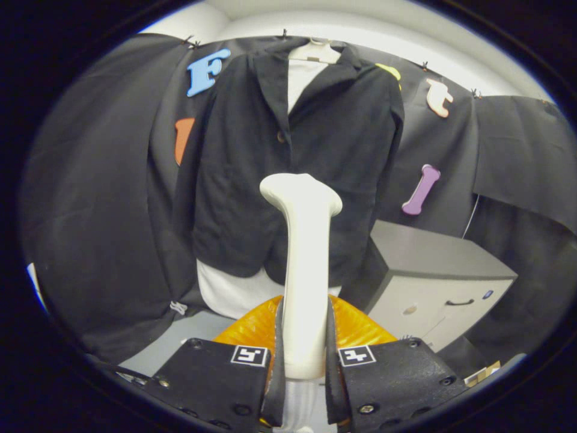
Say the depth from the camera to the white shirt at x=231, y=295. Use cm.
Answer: 38.2 centimeters
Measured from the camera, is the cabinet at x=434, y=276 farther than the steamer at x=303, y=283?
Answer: yes
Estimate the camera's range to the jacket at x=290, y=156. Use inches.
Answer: 12.3 inches
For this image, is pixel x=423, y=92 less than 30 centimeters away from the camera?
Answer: no
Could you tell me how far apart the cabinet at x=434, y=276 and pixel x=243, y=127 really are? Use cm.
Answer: 46.8 centimeters
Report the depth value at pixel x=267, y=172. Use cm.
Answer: 32.3 centimeters
